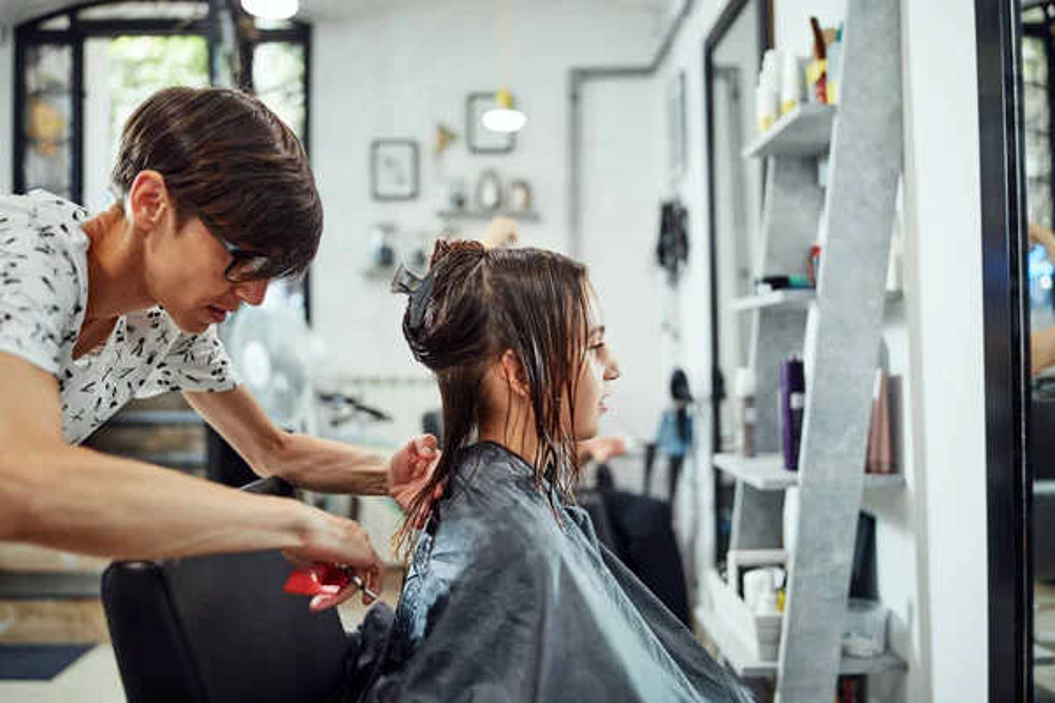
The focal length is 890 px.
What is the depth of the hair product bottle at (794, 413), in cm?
212.1
